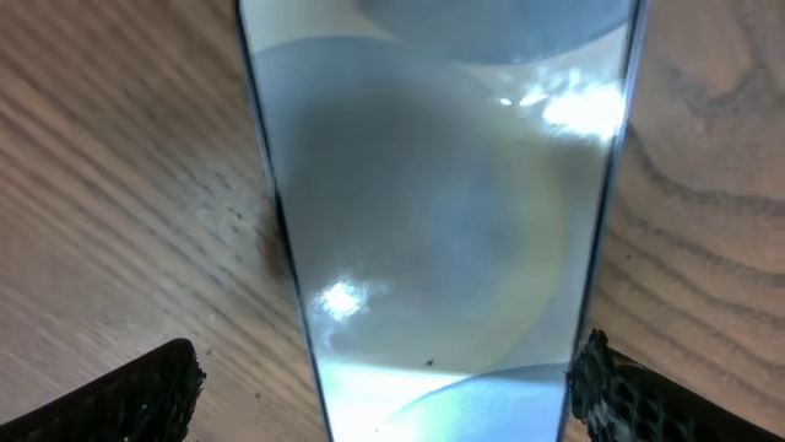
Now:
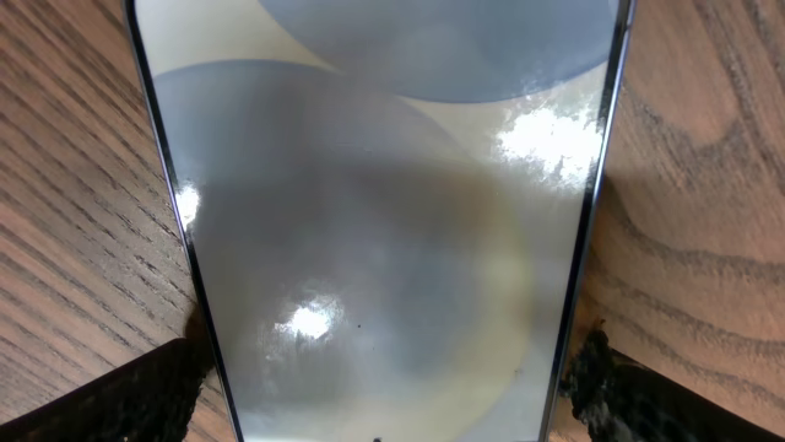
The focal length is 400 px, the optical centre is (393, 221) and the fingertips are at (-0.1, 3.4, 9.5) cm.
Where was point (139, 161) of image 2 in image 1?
[228, 102]
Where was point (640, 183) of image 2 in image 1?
[661, 131]
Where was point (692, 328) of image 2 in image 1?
[711, 263]
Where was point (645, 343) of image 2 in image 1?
[668, 277]
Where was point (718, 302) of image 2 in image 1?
[736, 239]
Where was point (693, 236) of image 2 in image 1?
[712, 178]
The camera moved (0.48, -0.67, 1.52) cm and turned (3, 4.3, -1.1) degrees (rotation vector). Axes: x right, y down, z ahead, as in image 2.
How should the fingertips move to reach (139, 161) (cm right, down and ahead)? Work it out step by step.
In image 1: (228, 102)
Lens distortion: small
Corrected for the turn = (228, 102) rotated by (-3, -4.3, 1.1) degrees = (197, 117)
Disparity in x = 197 - 139 = 58 px
Pixels from centre = 197 - 393 = -196 px
Depth = (focal length * move right - pixels from centre * move ahead) / disparity = (400 * 0.48 - (-196) * 1.52) / 58 = (192 - (-297.92)) / 58 = 489.92 / 58 = 8.4 cm
Right of the camera = (x - centre x) * depth / focal length = (139 - 393) * 8.4 / 400 = -5.3 cm
Down from the camera = (y - centre y) * depth / focal length = (161 - 221) * 8.4 / 400 = -1.3 cm
Offset = (right, down, depth) - fingertips = (-5.3, -1.3, 8.4) - (-0.1, 3.4, 9.5) = (-5.2, -4.7, -1.1) cm
Between the fingers? no
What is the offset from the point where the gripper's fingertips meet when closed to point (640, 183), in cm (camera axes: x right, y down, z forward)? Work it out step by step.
In image 1: (661, 131)
Lens distortion: small
Corrected for the turn = (661, 131) rotated by (-3, -4.3, 1.1) degrees = (619, 161)
Disparity in y = 161 - 183 = -22 px
Pixels from centre = 161 - 221 = -60 px
Depth = (focal length * move down - pixels from centre * move ahead) / disparity = (400 * (-0.67) - (-60) * 1.52) / (-22) = (-268 - (-91.2)) / (-22) = -176.8 / (-22) = 8.0 cm
Right of the camera = (x - centre x) * depth / focal length = (640 - 393) * 8.0 / 400 = 4.9 cm
Down from the camera = (y - centre y) * depth / focal length = (183 - 221) * 8.0 / 400 = -0.8 cm
Offset = (right, down, depth) - fingertips = (4.9, -0.8, 8.0) - (-0.1, 3.4, 9.5) = (5.0, -4.2, -1.5) cm
Between the fingers? no
